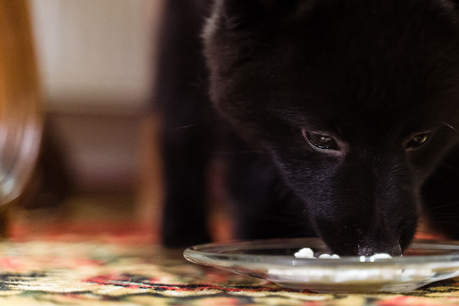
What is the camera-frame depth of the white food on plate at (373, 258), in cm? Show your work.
Edges: (294, 252), (392, 257)
Physical size across the view ≈ 4.3 cm
Size in the image = √((392 - 294)² + (257 - 252)²) = 98 px
Focal length ≈ 1390 px
Distance from the camera = focal length × physical size / size in the image = 1390 × 4.3 / 98 = 61.0 cm
